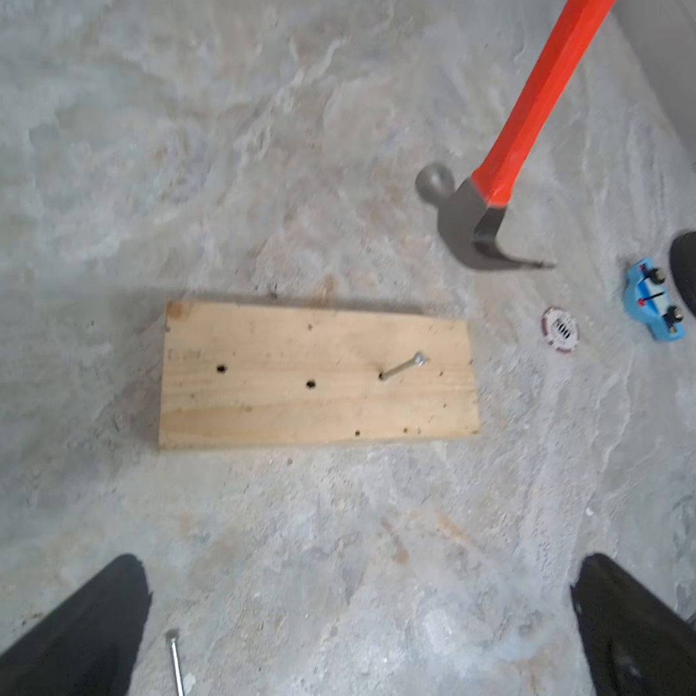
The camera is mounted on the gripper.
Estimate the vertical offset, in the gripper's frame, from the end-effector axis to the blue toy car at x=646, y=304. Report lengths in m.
down by 0.098 m
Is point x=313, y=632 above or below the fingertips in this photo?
below
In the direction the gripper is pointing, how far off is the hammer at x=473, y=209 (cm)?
16.4 cm
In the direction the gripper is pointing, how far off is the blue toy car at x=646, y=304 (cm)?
32.4 cm
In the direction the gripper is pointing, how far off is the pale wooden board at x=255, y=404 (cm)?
13.8 cm
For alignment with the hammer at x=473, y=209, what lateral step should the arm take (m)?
right by 0.056 m
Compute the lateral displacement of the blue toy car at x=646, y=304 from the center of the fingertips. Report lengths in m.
right by 0.272 m
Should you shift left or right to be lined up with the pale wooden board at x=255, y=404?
left
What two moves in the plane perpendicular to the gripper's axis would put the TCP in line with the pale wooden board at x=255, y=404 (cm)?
left by 6.0 cm, down by 6.6 cm
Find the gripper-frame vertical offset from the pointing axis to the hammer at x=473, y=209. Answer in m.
up by 0.029 m
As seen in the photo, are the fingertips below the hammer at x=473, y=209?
yes
